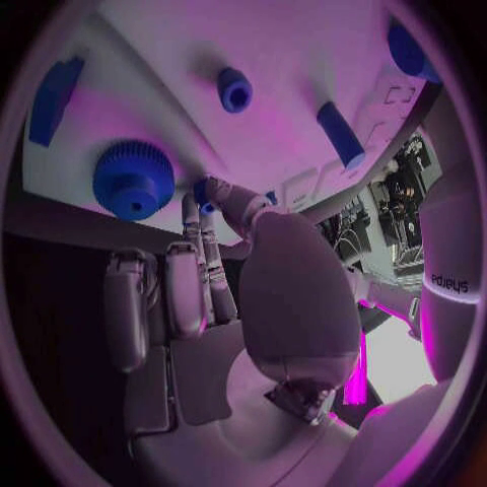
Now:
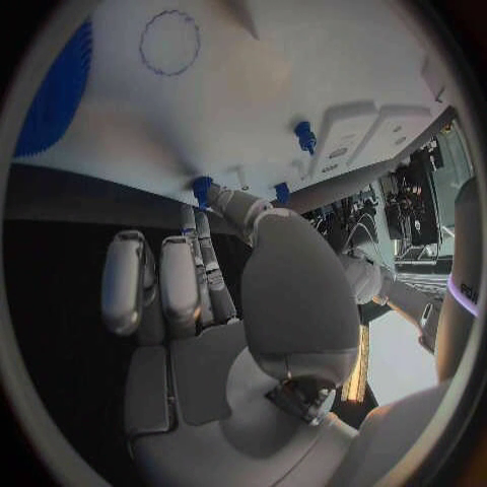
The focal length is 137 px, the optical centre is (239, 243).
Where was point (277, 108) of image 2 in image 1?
[252, 190]
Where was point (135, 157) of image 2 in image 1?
[178, 218]
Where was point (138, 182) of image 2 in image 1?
[175, 229]
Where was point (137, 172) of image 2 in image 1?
[176, 225]
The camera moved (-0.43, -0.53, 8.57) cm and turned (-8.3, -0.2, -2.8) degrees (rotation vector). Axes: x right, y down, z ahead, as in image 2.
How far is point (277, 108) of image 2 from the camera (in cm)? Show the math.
Same point in image 1: (252, 190)
Lens distortion: too large to triangulate
Depth ~ 7.0 cm
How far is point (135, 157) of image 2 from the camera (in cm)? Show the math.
Same point in image 1: (178, 218)
Lens distortion: too large to triangulate
Depth ~ 6.9 cm
